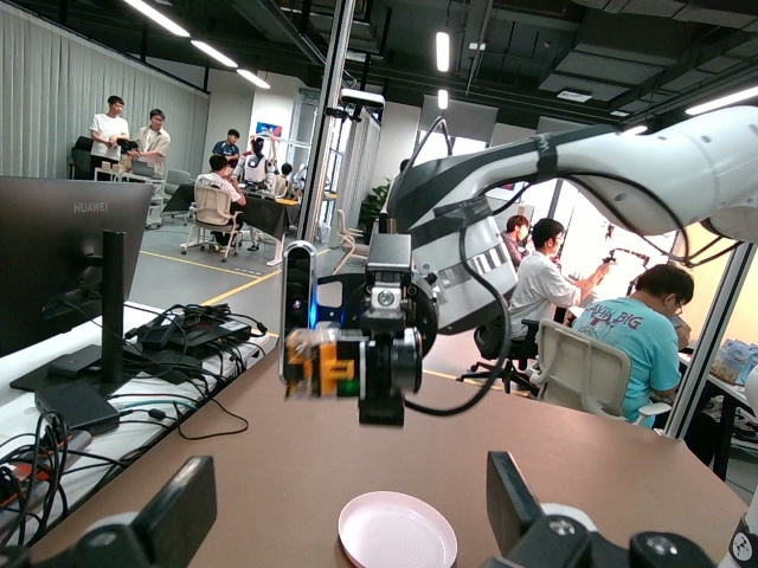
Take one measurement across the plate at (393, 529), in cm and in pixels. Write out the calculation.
True span ~ 18.3 cm
Opposite edges: (339, 529), (451, 529)
Span in the image = 451 - 339 = 112 px
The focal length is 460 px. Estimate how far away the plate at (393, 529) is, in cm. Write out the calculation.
Depth = focal length * true span / span in the image = 460 * 18.3 / 112 = 75.2 cm
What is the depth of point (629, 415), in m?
2.185
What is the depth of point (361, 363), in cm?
32.7
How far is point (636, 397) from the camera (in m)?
2.193
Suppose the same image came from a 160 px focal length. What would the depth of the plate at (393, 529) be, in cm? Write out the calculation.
Depth = focal length * true span / span in the image = 160 * 18.3 / 112 = 26.1 cm
